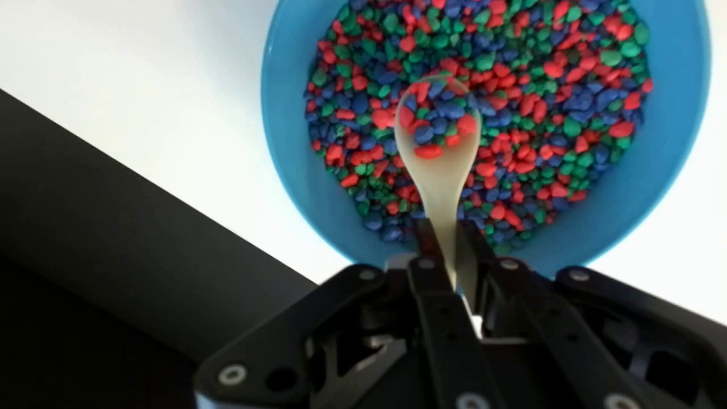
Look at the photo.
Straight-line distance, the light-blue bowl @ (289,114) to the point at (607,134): 144 mm.
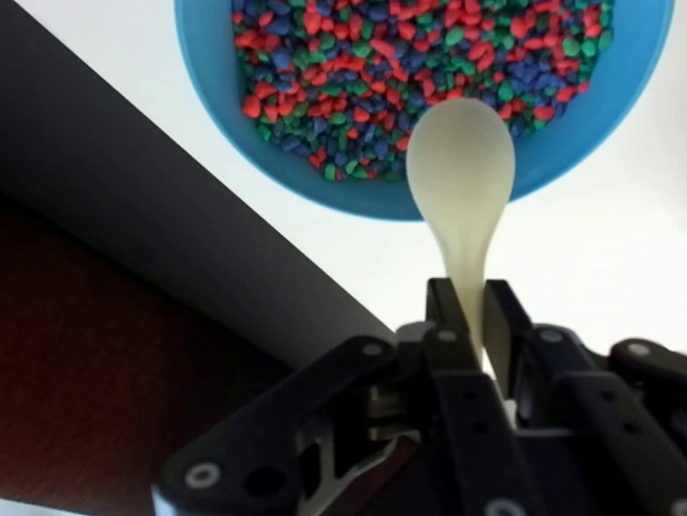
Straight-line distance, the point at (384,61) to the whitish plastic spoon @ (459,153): 72 mm.
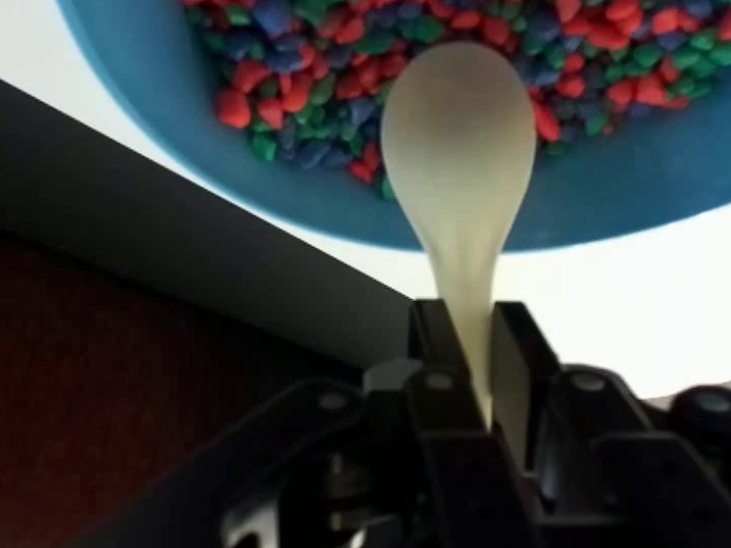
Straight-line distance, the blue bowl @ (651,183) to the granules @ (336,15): 93 mm.
